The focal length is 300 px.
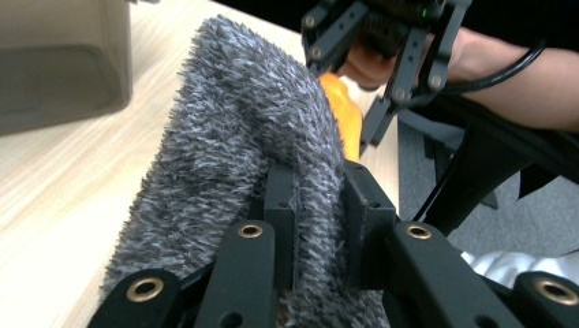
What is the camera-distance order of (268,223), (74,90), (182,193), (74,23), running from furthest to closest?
(74,90) > (74,23) > (182,193) > (268,223)

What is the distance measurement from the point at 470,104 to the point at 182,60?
1.196 feet

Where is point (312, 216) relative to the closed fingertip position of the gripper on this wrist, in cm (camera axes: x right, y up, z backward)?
(-0.3, -0.8, 2.7)

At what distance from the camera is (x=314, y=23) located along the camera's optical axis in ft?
0.593

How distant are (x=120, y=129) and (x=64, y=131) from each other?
0.043m

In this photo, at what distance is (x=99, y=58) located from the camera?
0.235 meters

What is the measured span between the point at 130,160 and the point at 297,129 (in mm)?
217

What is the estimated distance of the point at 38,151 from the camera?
23.8 cm

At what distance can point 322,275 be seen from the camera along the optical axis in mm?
82

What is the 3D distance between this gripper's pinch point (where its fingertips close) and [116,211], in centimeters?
18.1

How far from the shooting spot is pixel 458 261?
0.058m

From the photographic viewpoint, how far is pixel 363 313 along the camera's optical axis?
0.262 feet

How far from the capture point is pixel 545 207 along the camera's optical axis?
1.507 m

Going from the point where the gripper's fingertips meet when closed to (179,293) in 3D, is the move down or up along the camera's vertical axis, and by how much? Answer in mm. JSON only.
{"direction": "down", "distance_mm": 17}

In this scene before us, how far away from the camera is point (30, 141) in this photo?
24.2 cm

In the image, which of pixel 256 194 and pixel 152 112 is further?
pixel 152 112

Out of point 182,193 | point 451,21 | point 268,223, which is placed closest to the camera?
point 268,223

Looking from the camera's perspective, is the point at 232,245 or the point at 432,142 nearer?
the point at 232,245

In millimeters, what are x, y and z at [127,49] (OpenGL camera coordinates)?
(-139, 98, -253)

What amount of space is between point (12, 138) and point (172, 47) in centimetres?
20.1

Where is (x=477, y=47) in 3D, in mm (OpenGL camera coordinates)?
(185, 115, -290)

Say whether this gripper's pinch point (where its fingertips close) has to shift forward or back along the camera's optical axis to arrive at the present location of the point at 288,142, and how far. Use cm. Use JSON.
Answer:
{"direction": "back", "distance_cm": 2.2}

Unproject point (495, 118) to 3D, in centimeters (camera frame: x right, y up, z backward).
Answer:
(25.7, 5.8, -36.8)

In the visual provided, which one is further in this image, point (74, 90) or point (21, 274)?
point (74, 90)

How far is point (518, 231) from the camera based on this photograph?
1340 millimetres

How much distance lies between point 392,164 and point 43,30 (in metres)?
0.330

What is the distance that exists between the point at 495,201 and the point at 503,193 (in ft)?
0.425
